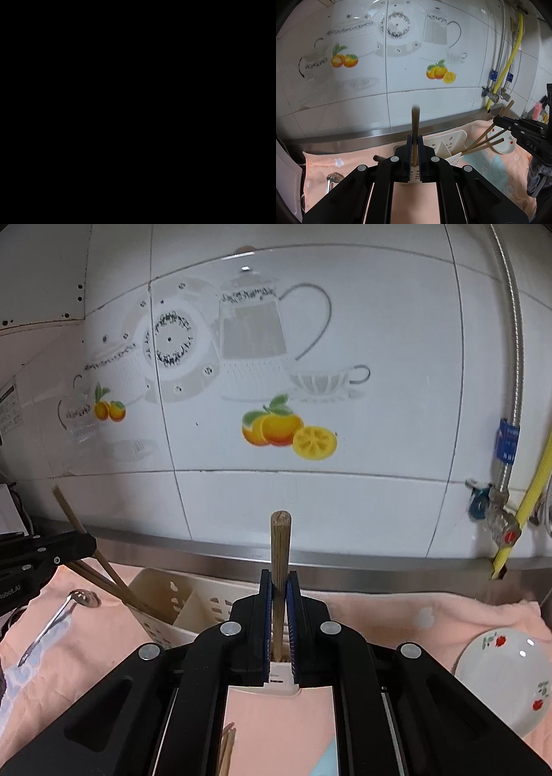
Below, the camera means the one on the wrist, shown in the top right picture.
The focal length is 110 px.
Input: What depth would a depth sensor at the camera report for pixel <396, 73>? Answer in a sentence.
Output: The camera is separated from pixel <396, 73> by 9.1in.
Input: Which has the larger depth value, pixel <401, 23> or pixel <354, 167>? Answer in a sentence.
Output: Between pixel <401, 23> and pixel <354, 167>, the one lying at greater depth is pixel <354, 167>.
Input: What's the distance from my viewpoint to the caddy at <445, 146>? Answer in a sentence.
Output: Relative to the camera, the caddy at <445, 146> sits at a depth of 10.3in.
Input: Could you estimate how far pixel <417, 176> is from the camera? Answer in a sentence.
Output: From the lens, pixel <417, 176> is about 8.9in away.
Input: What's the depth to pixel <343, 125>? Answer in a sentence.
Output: From the viewpoint of this photo, pixel <343, 125> is 9.9in away.
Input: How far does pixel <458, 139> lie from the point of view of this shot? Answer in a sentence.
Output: Pixel <458, 139> appears at a camera distance of 11.3in.
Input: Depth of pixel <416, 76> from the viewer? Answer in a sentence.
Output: Pixel <416, 76> is at a depth of 9.9in.
